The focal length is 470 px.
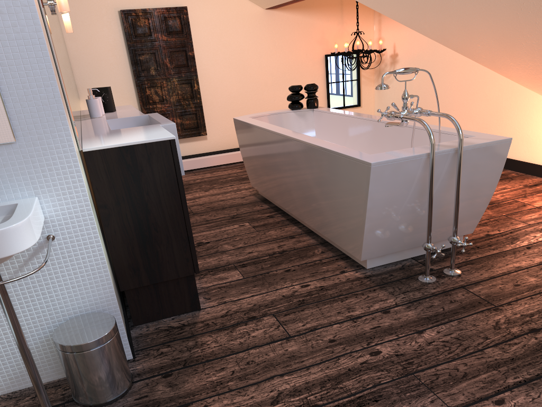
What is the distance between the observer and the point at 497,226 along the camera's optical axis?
295cm

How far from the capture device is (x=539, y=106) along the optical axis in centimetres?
374

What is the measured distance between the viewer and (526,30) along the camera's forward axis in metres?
2.58

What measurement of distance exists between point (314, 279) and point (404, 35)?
3.70 meters

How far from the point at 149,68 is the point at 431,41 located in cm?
286

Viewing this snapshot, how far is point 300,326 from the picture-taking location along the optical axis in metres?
2.09

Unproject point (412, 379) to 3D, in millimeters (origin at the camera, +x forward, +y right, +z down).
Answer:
(1714, 515, 573)

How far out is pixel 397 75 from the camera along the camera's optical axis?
534 centimetres

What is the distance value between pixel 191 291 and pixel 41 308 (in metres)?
0.69

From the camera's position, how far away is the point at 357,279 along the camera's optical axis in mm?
2452

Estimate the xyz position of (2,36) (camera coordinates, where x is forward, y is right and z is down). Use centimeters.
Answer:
(142, -81, -56)

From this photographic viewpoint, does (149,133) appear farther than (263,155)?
No

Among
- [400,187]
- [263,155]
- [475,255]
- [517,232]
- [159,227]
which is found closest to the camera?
[159,227]

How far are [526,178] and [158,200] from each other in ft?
10.4

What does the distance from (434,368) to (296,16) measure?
448 centimetres

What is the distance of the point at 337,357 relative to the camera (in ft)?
6.12

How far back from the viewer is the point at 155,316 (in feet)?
7.29

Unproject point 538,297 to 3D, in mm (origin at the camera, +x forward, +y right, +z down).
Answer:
(2141, 1219, 343)

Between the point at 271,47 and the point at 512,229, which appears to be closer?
the point at 512,229

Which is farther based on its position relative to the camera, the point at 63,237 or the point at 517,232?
the point at 517,232

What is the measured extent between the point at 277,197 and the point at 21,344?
2193mm

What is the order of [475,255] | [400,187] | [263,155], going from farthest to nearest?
[263,155]
[475,255]
[400,187]

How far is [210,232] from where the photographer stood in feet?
10.7
